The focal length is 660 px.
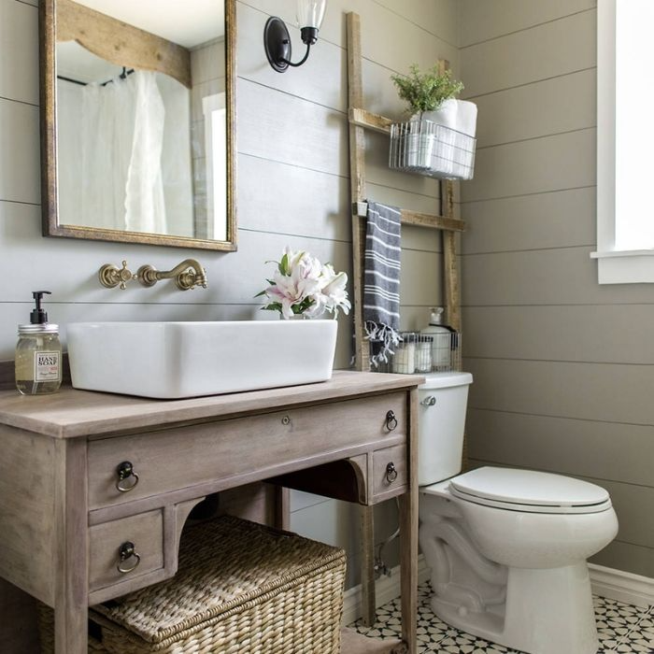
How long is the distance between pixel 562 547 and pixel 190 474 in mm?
1186

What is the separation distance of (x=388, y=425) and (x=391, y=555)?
92cm

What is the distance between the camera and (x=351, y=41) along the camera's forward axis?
2123mm

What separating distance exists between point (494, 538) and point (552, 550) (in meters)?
0.16

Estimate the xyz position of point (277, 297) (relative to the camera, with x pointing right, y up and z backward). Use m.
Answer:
(-0.12, 0.07, -1.65)

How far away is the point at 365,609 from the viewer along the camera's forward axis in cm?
209

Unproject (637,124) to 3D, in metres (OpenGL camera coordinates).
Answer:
(1.08, 0.71, -2.30)

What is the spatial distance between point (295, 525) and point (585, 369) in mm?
1169

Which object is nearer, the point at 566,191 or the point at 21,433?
the point at 21,433

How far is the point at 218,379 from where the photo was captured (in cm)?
125

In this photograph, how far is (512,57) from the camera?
252 cm

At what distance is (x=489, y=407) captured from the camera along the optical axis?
260 cm

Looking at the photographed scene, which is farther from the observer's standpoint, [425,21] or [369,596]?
[425,21]

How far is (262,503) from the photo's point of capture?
185 centimetres

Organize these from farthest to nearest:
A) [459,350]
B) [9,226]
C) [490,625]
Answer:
[459,350] > [490,625] > [9,226]

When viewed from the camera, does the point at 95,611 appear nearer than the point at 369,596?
Yes

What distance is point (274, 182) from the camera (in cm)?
189

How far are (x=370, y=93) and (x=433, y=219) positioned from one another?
0.50 metres

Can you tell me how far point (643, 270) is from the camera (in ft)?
7.21

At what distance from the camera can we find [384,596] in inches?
89.4

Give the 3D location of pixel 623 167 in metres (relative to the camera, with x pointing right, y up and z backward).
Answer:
(1.03, 0.55, -2.30)

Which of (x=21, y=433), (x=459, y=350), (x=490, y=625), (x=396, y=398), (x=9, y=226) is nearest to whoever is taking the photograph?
(x=21, y=433)

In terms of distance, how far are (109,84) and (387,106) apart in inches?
42.6
